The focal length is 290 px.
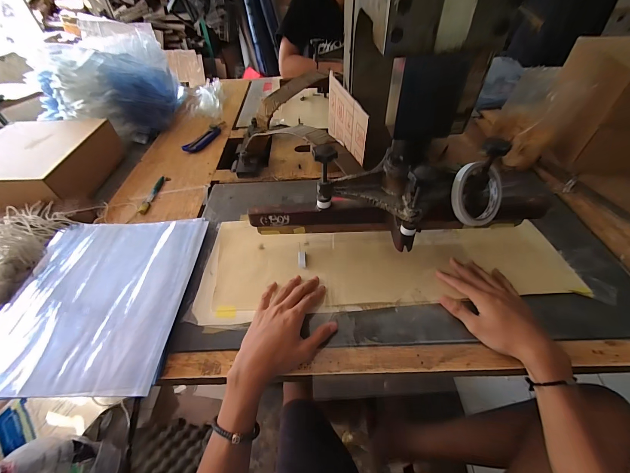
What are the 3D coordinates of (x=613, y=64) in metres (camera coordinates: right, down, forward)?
(0.555, -0.320, 0.534)

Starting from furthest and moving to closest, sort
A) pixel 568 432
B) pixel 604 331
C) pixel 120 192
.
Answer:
pixel 120 192 > pixel 604 331 > pixel 568 432

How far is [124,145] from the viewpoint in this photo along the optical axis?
0.83m

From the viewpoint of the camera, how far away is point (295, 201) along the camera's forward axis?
630 mm

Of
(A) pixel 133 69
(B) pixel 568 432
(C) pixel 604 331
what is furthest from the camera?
(A) pixel 133 69

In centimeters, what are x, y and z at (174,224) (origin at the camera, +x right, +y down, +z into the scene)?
(-27.8, -2.4, 56.7)

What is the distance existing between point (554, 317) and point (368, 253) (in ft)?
0.90

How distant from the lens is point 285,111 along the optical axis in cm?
94.2

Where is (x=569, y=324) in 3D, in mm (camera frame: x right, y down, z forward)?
(345, 119, 389)

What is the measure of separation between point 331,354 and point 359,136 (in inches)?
16.49

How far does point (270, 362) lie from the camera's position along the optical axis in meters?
0.36

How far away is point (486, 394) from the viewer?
97.8 centimetres

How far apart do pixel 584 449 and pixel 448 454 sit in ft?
1.16

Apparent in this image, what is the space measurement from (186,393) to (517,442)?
3.784 feet

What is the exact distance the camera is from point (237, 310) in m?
0.44

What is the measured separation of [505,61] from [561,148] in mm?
676

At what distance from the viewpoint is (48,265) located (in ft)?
1.66

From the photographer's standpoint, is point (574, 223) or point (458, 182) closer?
point (458, 182)

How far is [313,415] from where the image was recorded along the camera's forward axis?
57.9 centimetres

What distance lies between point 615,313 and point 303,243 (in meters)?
0.48

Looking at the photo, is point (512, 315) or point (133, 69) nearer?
point (512, 315)

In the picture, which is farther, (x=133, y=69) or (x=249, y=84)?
(x=249, y=84)

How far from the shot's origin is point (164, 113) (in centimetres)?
92.6
